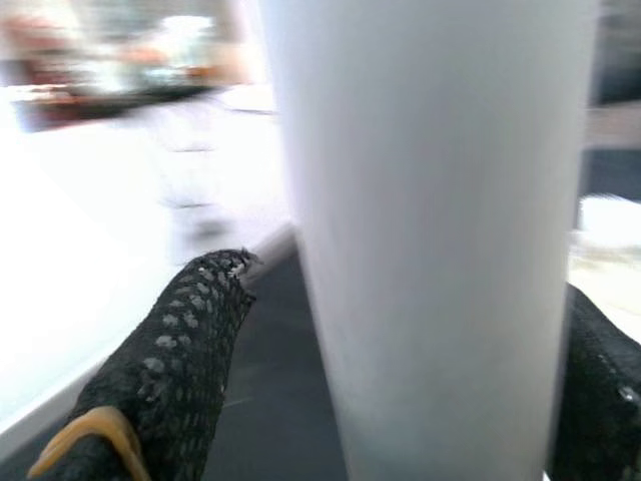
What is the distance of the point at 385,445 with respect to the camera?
0.062m

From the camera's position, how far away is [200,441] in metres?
0.063

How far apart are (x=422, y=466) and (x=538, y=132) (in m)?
0.051

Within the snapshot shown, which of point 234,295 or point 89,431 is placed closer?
point 89,431

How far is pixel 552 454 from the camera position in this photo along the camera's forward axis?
0.224 feet

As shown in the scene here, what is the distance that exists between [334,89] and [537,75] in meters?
0.018

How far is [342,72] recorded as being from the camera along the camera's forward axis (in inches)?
1.47

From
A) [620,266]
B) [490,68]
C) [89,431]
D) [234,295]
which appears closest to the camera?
[490,68]

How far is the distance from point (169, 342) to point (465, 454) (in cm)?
4.7

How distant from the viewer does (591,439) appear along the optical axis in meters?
0.062

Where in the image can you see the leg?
(431, 230)

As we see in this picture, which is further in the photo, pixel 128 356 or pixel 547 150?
pixel 128 356

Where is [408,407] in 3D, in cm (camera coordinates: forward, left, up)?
(5.7, -1.3, -2.5)

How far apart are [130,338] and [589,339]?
0.238ft

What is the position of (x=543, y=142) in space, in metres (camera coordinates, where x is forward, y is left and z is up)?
(0.039, -0.022, 0.009)

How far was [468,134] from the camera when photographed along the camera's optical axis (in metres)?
0.038

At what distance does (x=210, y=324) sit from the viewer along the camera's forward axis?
70 mm

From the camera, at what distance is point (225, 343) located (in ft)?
0.242
